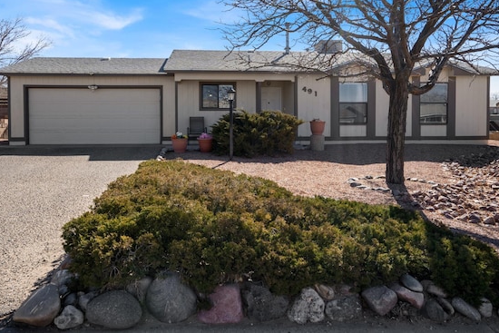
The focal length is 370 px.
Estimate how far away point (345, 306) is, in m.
2.65
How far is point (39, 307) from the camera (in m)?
2.48
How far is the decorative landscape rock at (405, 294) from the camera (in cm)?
269.7
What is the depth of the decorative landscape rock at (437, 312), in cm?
266.0
